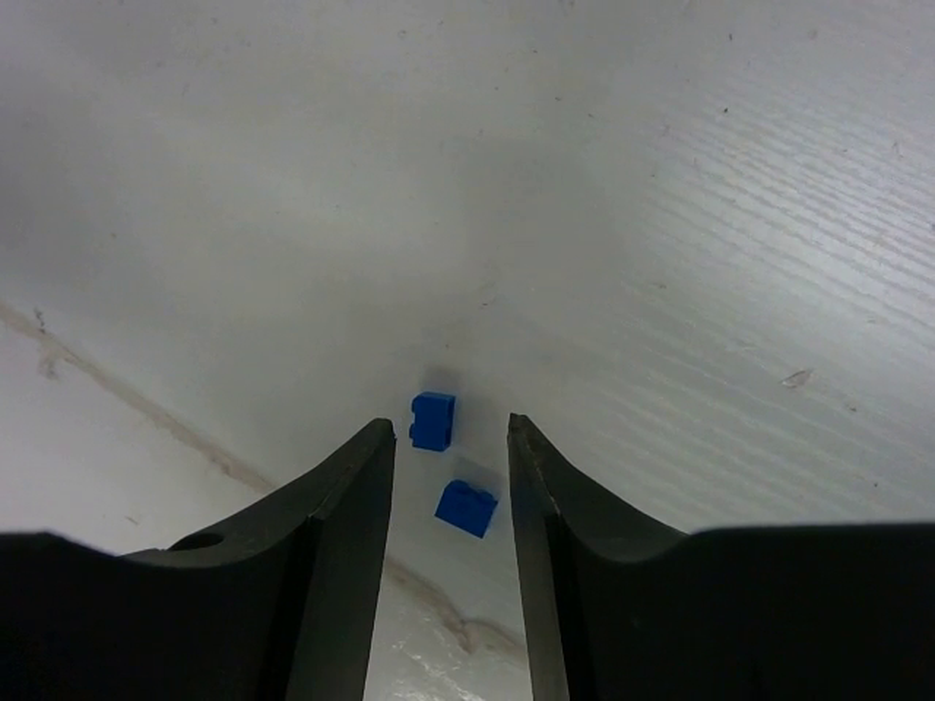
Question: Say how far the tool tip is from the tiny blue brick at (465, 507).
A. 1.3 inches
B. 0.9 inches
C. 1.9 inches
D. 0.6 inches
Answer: A

